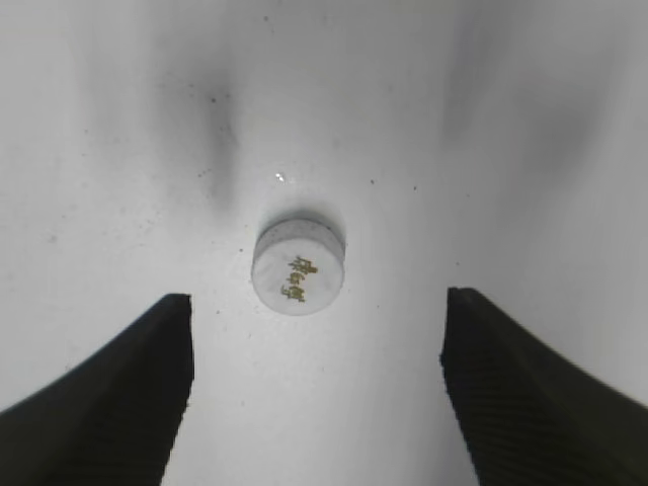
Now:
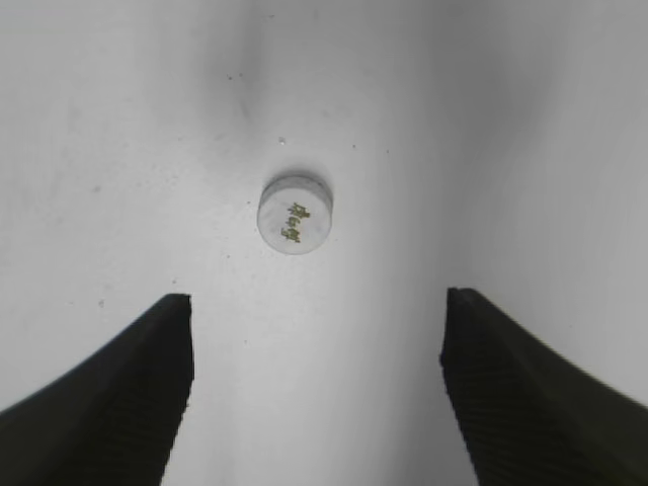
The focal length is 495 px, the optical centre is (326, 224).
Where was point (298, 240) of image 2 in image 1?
[302, 299]
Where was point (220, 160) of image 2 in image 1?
[202, 201]
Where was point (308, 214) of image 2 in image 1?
[314, 268]
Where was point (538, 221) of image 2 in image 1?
[602, 266]
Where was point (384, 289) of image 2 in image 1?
[408, 346]
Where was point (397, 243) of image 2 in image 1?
[425, 294]
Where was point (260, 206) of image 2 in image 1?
[255, 258]
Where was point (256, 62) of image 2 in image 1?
[244, 79]
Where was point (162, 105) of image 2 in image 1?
[125, 136]
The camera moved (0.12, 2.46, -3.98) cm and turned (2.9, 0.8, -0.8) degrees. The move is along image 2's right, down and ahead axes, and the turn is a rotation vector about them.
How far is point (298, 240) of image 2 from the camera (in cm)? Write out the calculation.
Match in image 1: (302, 299)
Lens distortion: small
Without the rotation = (302, 299) rotated by (-2.9, -0.8, 0.8) degrees = (294, 325)
Shift in y = 325 − 240 = 85 px
Pixels from centre = 325 − 224 = 101 px
Depth = (focal length × move down − pixels from centre × move ahead) / shift = (495 × 2.46 − 101 × (-3.98)) / 85 = (1217.7 − (-401.98)) / 85 = 1619.68 / 85 = 19.1 cm
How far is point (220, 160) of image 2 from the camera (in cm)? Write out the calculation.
Match in image 1: (202, 201)
Lens distortion: small
Without the rotation = (202, 201) rotated by (-2.9, -0.8, 0.8) degrees = (195, 224)
Shift in y = 224 − 160 = 64 px
Pixels from centre = 224 − 224 = 0 px
Depth = (focal length × move down − pixels from centre × move ahead) / shift = (495 × 2.46 − 0 × (-3.98)) / 64 = (1217.7 − 0) / 64 = 1217.7 / 64 = 19.0 cm
